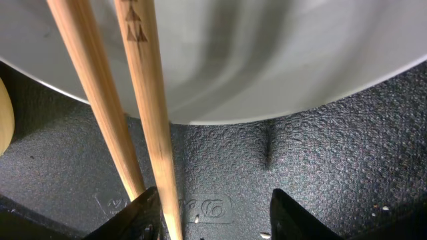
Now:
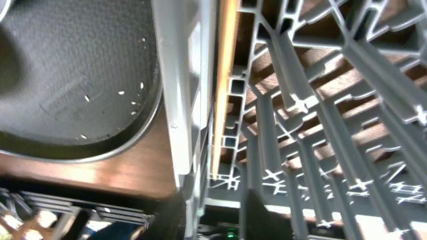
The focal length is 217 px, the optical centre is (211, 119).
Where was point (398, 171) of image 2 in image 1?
out of view
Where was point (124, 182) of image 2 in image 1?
out of view
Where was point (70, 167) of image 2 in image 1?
out of view
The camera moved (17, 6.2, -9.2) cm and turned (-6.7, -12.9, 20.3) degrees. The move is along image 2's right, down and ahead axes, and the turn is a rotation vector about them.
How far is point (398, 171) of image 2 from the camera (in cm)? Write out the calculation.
Same point in image 1: out of view, so can't triangulate
Depth by eye ~ 22.7 cm
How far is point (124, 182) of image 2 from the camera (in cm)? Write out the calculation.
Same point in image 1: out of view, so can't triangulate
Depth by eye ~ 33.7 cm
